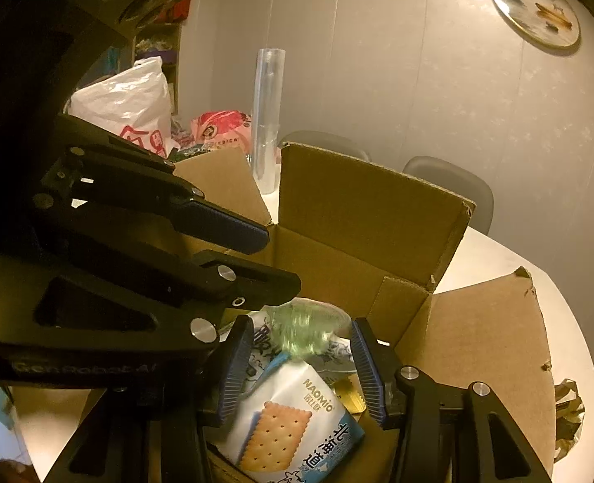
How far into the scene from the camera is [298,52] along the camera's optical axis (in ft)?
3.286

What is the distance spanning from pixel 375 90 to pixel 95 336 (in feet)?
3.767

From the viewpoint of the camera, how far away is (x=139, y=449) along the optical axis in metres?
0.041

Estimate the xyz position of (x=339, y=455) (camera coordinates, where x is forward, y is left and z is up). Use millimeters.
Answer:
(107, -25, -123)

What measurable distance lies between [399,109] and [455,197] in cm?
97.1

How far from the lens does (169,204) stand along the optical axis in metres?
0.101

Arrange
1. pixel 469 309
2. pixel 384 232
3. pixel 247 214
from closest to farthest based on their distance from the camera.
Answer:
pixel 469 309, pixel 384 232, pixel 247 214

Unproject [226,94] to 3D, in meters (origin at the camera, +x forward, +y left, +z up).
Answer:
(1.373, 0.440, 0.938)

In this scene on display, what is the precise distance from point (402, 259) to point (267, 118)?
40.1 centimetres

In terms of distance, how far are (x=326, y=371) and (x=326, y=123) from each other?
1.166 meters

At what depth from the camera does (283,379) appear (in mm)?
111

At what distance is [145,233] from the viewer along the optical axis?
0.402 ft

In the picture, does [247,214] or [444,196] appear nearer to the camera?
[444,196]

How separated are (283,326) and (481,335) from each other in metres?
0.102

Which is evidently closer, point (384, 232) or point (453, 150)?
point (384, 232)

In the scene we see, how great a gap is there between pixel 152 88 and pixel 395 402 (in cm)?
64.4

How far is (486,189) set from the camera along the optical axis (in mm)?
747

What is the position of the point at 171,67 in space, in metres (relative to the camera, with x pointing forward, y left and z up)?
(1.128, 0.752, 1.063)

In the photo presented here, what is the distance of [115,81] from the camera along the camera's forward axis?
35.7 centimetres

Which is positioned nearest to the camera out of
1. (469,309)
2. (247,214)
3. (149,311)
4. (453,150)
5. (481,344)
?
(149,311)

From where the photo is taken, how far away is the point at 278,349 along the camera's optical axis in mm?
116

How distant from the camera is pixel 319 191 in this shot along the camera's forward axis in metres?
0.172
